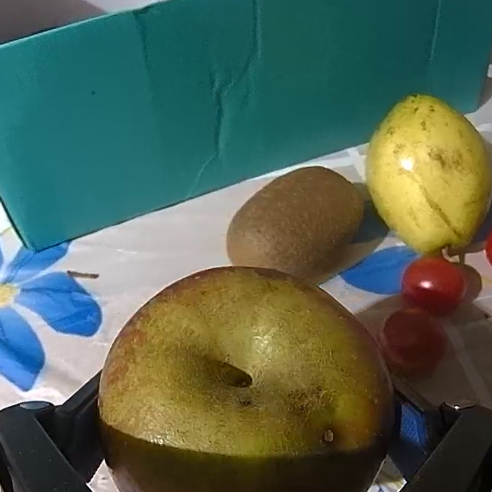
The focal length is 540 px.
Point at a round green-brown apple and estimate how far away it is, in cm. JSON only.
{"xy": [248, 397], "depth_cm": 10.3}
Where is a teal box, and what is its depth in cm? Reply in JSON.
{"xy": [145, 56], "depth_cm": 19.9}
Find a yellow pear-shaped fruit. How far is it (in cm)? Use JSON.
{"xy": [427, 158], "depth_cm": 20.9}
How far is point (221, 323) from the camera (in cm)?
11.4
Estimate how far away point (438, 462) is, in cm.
7.7
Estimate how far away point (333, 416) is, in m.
0.10
